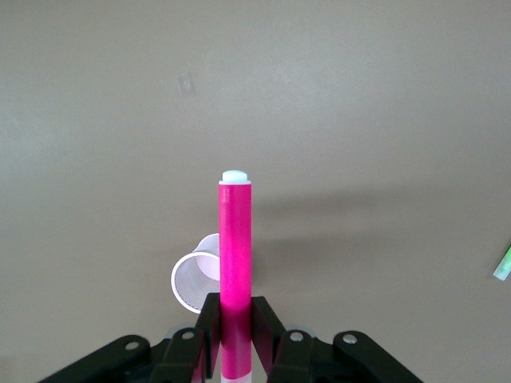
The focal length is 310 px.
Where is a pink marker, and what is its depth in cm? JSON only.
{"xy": [235, 187], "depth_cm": 13.1}
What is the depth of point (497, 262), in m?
0.445
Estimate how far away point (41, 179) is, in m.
0.518
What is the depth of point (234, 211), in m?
0.132
